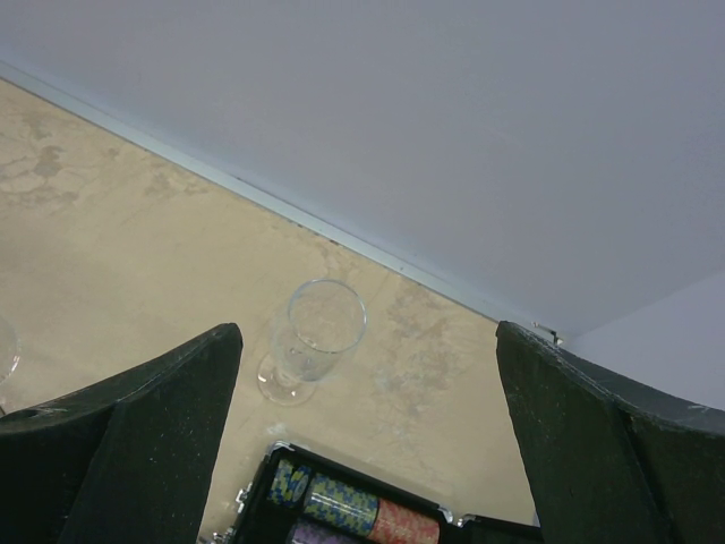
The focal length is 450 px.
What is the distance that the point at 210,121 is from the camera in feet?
1.809

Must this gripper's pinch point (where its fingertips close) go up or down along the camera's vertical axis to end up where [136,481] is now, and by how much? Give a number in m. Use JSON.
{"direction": "down", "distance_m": 0.022}

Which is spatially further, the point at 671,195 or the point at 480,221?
the point at 480,221

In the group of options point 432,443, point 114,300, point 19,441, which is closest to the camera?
point 19,441

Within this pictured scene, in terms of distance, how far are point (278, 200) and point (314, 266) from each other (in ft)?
0.360

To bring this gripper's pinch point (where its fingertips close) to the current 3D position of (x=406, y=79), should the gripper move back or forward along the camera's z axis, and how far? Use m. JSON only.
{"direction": "forward", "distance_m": 0.274}

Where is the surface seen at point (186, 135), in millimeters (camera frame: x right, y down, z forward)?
(-244, -189, 583)

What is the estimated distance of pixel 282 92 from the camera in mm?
481

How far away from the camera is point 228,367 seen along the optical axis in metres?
0.138

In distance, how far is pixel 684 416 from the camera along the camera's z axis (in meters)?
0.068

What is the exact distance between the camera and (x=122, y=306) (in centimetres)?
48.3

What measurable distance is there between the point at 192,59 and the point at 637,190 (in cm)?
48.6

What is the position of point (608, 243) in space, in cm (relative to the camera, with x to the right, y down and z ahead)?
(27.0, -4.1, 50.3)

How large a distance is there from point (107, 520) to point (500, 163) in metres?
0.457

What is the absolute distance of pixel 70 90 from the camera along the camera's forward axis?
571 mm

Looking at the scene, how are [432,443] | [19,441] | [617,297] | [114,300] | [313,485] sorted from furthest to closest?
[617,297] → [432,443] → [114,300] → [313,485] → [19,441]

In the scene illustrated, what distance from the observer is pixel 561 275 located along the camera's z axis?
572 millimetres

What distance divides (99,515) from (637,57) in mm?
425

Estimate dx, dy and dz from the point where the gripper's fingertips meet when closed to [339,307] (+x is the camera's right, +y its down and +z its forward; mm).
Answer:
(-39, 18, 410)

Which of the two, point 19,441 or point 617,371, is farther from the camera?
point 617,371

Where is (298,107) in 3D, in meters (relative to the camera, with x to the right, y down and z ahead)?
(-0.081, -0.189, 0.490)

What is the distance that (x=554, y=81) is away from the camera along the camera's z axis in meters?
0.378

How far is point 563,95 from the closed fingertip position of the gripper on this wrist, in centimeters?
34.1

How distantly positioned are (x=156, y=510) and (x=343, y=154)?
47.3 centimetres

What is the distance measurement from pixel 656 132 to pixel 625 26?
0.101 metres

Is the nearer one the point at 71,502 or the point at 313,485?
the point at 71,502

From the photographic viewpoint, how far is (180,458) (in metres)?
0.106
